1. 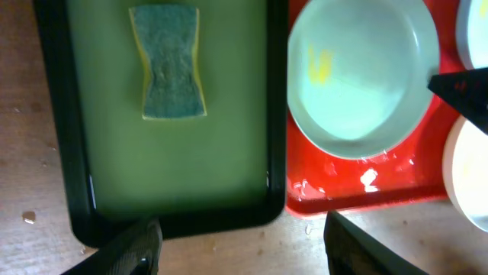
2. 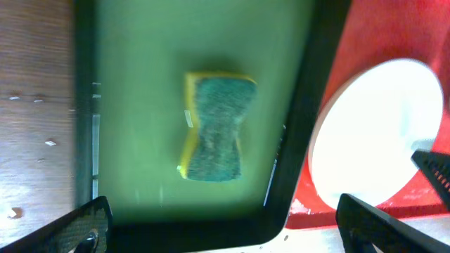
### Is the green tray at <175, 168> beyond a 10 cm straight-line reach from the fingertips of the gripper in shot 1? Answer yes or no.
yes

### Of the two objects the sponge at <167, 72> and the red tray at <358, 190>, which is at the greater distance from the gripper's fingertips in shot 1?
red tray

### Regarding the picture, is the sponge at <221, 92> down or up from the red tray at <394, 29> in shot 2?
down

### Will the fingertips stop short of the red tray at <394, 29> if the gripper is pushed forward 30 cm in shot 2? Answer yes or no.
no

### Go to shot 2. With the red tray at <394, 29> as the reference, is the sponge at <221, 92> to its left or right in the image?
left

